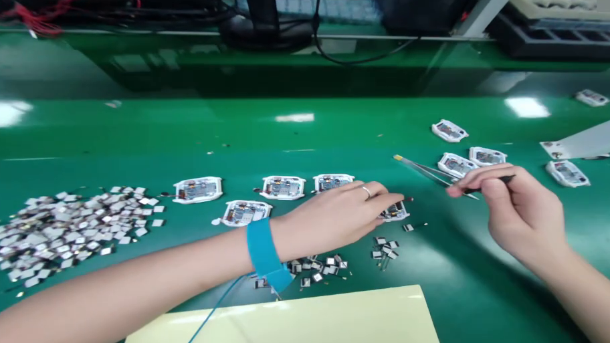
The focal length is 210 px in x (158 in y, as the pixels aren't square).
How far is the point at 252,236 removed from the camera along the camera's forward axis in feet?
0.57

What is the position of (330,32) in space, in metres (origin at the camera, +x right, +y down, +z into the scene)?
(0.062, -0.441, 0.477)

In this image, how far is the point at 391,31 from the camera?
44.5 centimetres

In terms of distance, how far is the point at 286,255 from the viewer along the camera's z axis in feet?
0.56

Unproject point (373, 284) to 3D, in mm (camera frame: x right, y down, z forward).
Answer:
(70, 151, 208)

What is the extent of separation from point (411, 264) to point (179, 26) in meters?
0.67

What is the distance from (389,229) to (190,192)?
24.0 cm

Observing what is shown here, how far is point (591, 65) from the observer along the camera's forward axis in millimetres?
395

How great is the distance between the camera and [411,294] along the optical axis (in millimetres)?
200

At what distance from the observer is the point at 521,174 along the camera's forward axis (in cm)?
15.1

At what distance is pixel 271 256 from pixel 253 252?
14mm

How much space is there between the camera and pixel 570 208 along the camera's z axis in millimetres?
243

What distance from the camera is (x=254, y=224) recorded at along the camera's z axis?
185 mm

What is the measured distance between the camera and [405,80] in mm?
619

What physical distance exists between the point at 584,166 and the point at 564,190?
8.0cm

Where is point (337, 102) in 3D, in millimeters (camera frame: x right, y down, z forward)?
(114, -318, 696)
